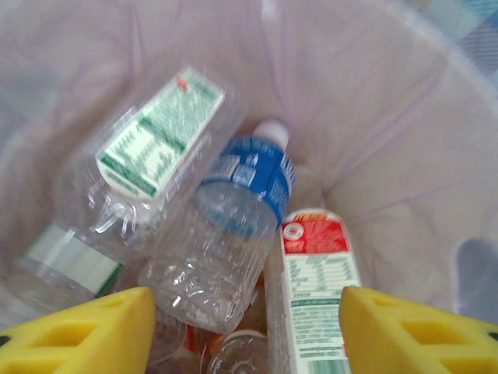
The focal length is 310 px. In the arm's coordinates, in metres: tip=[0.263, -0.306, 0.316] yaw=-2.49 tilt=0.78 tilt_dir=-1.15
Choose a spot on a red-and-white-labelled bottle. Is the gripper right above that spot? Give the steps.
Red-and-white-labelled bottle: at (315, 265)
Going straight down, the gripper lands at: (213, 294)
Offset right in the picture ≈ 0.061 m
Offset up in the picture ≈ 0.015 m
Picture right, in the arm's axes = (cos(yaw), sin(yaw)) = (cos(-2.49), sin(-2.49)) = (-0.795, -0.606)
Picture up, in the arm's axes = (-sin(yaw), cos(yaw)) = (0.606, -0.795)
Move = offset right × picture right + offset up × picture up = 0.061 × (-0.795, -0.606) + 0.015 × (0.606, -0.795) = (-0.039, -0.049) m
Target = tip + move = (0.263, -0.306) + (-0.039, -0.049) = (0.224, -0.355) m
Distance to move = √((-0.039)² + (-0.049)²) = 0.063 m
Lined up (within 0.02 m)? 0.063 ≥ 0.02, so no
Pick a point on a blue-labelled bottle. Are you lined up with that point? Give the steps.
Blue-labelled bottle: at (249, 175)
Going straight down, the gripper lands at: (213, 294)
Offset right in the picture ≈ 0.021 m
Offset up in the picture ≈ 0.071 m
Picture right, in the arm's axes = (cos(yaw), sin(yaw)) = (cos(-2.49), sin(-2.49)) = (-0.795, -0.606)
Picture up, in the arm's axes = (-sin(yaw), cos(yaw)) = (0.606, -0.795)
Move = offset right × picture right + offset up × picture up = 0.021 × (-0.795, -0.606) + 0.071 × (0.606, -0.795) = (0.026, -0.069) m
Target = tip + move = (0.263, -0.306) + (0.026, -0.069) = (0.289, -0.375) m
Distance to move = √(0.026² + (-0.069)²) = 0.074 m
Lined up (within 0.02 m)? 0.074 ≥ 0.02, so no
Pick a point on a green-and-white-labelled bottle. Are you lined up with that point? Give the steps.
Green-and-white-labelled bottle: at (156, 136)
Going straight down, the gripper lands at: (213, 294)
Offset right in the picture ≈ -0.035 m
Offset up in the picture ≈ 0.074 m
Picture right, in the arm's axes = (cos(yaw), sin(yaw)) = (cos(-2.49), sin(-2.49)) = (-0.795, -0.606)
Picture up, in the arm's axes = (-sin(yaw), cos(yaw)) = (0.606, -0.795)
Move = offset right × picture right + offset up × picture up = -0.035 × (-0.795, -0.606) + 0.074 × (0.606, -0.795) = (0.073, -0.038) m
Target = tip + move = (0.263, -0.306) + (0.073, -0.038) = (0.336, -0.344) m
Distance to move = √(0.073² + (-0.038)²) = 0.082 m
Lined up (within 0.02 m)? 0.082 ≥ 0.02, so no
